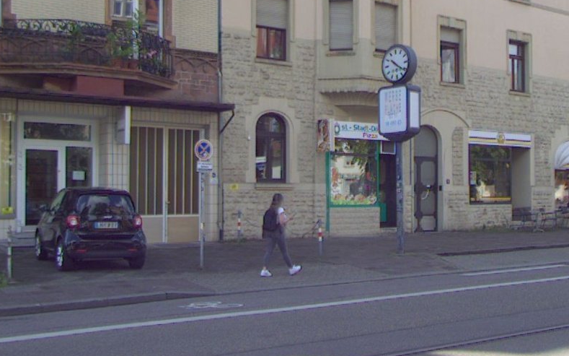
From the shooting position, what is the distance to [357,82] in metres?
21.6

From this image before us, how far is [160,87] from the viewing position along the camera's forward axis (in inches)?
749

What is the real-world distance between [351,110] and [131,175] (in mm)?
7562

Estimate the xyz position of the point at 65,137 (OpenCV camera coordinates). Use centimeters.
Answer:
(-559, -99, 1821)

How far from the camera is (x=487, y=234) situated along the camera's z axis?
2214cm

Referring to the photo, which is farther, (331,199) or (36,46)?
(331,199)

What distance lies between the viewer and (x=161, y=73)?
1883cm

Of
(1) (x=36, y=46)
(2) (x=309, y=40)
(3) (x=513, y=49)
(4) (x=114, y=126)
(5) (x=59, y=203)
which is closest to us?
(5) (x=59, y=203)

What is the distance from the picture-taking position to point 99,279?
39.3 ft

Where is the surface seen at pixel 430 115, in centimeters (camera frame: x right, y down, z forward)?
(512, -211, 2485)

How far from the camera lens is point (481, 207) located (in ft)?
86.1

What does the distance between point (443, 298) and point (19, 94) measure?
11469 mm

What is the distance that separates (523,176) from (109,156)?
16992 mm

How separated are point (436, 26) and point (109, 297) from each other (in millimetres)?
17981

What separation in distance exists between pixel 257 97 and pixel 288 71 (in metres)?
1.36

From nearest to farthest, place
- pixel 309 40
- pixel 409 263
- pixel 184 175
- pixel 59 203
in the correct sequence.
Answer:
pixel 59 203 → pixel 409 263 → pixel 184 175 → pixel 309 40

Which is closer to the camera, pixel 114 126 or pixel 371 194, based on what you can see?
pixel 114 126

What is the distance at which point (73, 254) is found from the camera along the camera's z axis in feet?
43.4

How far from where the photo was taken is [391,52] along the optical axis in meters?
18.2

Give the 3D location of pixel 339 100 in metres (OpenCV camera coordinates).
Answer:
(1.71, -2.33, 22.16)

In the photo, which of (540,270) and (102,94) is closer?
(540,270)

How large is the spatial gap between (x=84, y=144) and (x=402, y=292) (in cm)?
1164

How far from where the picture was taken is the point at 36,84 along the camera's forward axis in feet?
53.3
